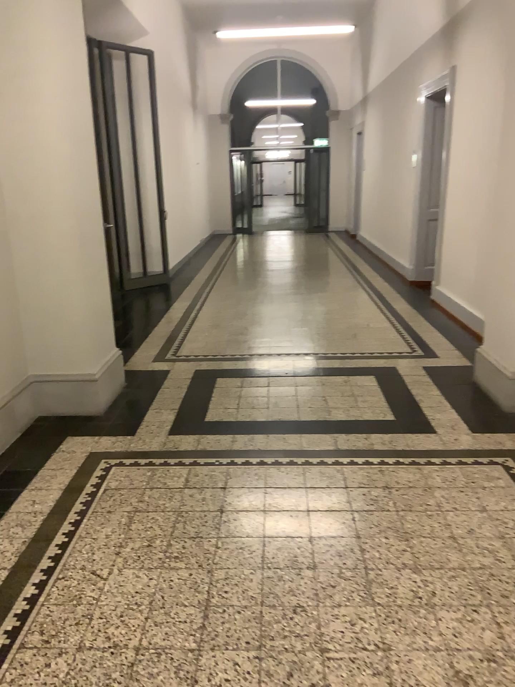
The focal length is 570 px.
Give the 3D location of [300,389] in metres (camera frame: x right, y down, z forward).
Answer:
(0.32, 0.38, 4.11)

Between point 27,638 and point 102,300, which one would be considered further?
point 102,300

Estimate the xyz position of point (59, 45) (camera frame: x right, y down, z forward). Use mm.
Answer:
(-1108, -1630, 3221)

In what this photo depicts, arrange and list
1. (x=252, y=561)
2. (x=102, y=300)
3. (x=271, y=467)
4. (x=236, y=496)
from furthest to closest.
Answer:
1. (x=102, y=300)
2. (x=271, y=467)
3. (x=236, y=496)
4. (x=252, y=561)

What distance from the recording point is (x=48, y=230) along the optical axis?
344 centimetres

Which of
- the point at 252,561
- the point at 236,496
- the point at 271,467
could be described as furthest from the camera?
the point at 271,467

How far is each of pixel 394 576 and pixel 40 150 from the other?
9.55 ft

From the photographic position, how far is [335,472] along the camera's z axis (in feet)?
9.75

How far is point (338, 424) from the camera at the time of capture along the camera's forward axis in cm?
354

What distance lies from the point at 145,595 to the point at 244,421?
5.23ft

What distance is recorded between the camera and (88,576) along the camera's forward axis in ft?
7.25

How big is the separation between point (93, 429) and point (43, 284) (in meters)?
0.95

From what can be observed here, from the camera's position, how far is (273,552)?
2334mm

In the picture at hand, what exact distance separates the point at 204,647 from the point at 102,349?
253 cm

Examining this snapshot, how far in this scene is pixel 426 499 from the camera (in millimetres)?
2693

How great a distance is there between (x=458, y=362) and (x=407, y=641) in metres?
3.06

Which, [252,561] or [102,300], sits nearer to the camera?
[252,561]

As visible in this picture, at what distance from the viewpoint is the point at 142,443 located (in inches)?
132

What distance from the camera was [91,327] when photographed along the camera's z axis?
3855mm

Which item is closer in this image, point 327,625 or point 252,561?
point 327,625

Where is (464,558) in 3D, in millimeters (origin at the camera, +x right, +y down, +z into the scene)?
(824, 882, 2277)

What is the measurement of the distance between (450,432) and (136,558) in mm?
1969

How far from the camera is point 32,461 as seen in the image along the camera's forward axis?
124 inches
